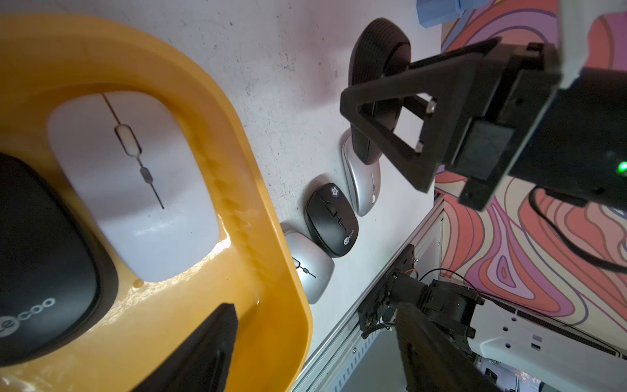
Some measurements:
In 3D, how far are the fingertips from the black mice at x=329, y=215?

about 15.2 cm

Do I correct left or right to get aligned with the silver mouse at x=362, y=174?

right

L/R offset to the white mouse at x=116, y=138 from the tips?

10.1 cm left

The white mouse at x=116, y=138: how far in front of the fingers, along the direction the hand points?

about 4.9 cm

Along the line the hand is pointing, how far ahead of the fingertips does the silver mouse at x=362, y=174 lie?

about 19.3 cm

